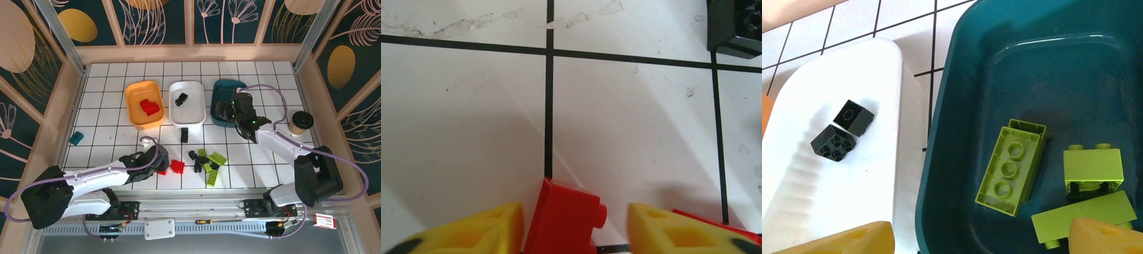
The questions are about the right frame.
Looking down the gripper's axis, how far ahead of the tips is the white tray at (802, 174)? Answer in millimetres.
174mm
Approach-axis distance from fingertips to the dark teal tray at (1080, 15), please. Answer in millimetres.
195mm
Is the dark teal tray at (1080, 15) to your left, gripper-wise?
no
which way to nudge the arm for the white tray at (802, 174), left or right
left
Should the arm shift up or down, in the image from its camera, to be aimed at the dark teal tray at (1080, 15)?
up
